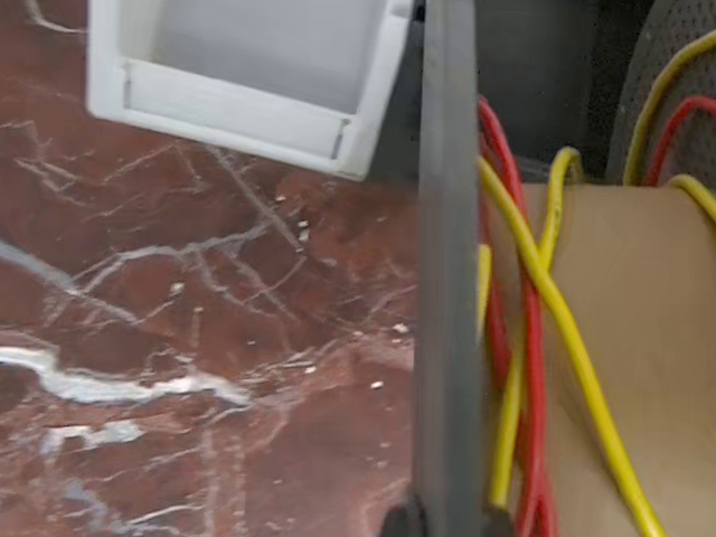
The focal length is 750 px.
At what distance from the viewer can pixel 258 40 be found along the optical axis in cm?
36.8

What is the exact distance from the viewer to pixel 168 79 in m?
0.320

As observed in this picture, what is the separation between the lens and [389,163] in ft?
1.080

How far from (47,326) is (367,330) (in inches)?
5.37

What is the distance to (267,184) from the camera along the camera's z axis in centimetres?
36.3

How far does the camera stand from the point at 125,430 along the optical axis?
34.7 cm

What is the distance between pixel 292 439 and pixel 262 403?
0.020 metres

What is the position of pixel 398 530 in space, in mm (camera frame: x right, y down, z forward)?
(6, 27, 93)

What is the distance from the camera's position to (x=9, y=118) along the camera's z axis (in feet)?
1.161

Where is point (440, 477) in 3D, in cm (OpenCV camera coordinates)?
(0.9, 1.9, 8.0)

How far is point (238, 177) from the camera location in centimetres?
36.2

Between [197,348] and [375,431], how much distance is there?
0.283 feet

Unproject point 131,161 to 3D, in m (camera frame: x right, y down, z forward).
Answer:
(-0.101, -0.048, 0.358)

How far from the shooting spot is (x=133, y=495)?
1.133ft

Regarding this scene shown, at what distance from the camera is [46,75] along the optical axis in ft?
1.173

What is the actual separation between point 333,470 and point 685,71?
24.3cm
